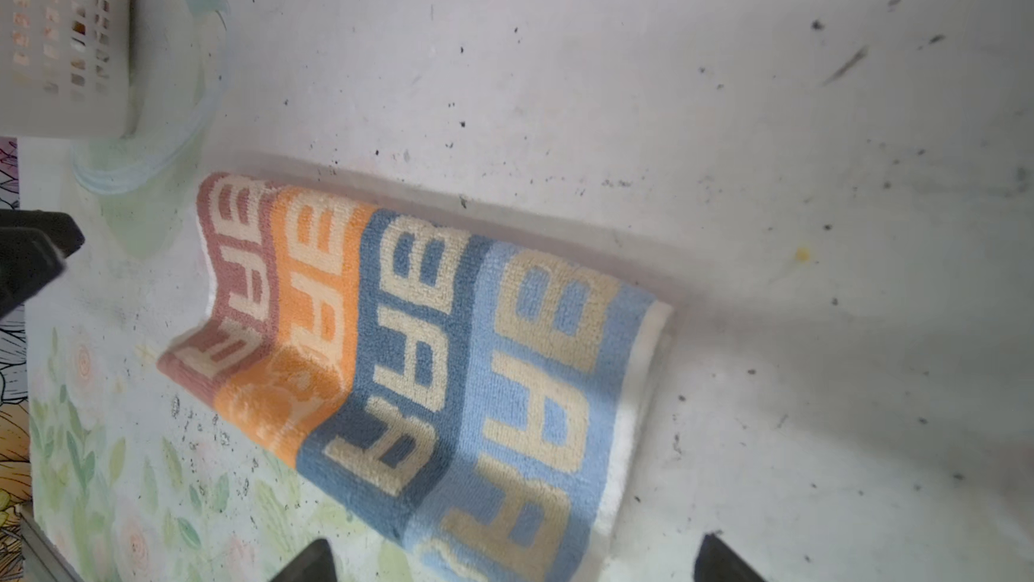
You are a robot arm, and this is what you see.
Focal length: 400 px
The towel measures 117 mm across.
